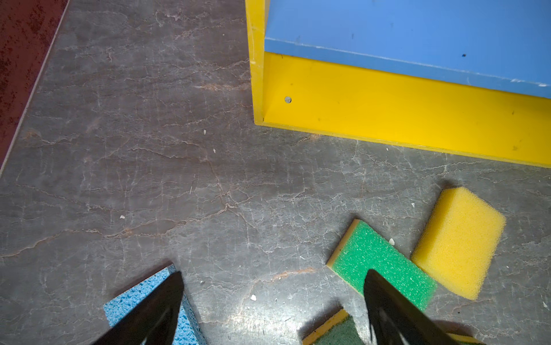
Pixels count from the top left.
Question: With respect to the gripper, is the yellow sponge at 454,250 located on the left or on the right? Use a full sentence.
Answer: Compared with the jaws, the yellow sponge at 454,250 is off to the right.

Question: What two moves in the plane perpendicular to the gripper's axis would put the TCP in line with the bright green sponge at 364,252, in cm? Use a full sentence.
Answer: The alignment correction needed for the bright green sponge at 364,252 in the gripper's own frame is 11.0 centimeters to the right and 9.9 centimeters down.

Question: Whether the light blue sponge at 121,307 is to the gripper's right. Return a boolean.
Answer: False

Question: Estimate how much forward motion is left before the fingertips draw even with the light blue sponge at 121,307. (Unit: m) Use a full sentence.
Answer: In the pointing direction, the distance still to close between the jaws and the light blue sponge at 121,307 is 0.065 meters.

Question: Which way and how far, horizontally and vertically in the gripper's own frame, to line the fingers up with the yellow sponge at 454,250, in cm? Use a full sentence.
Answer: Aligning the claw with the yellow sponge at 454,250 in the end effector's frame takes 22.1 centimeters to the right and 10.0 centimeters down.

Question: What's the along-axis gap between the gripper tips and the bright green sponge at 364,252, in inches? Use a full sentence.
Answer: In the gripper's forward direction, the gap from the tips to the bright green sponge at 364,252 measures 4.1 inches.

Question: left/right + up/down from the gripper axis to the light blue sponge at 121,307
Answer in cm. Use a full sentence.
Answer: To line the gripper up with the light blue sponge at 121,307 in its own frame, it should move 16.7 centimeters to the left and 13.3 centimeters down.

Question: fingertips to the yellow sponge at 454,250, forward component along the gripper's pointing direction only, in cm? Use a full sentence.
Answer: The remaining forward travel before the fingers are even with the yellow sponge at 454,250 is 10.7 centimeters.

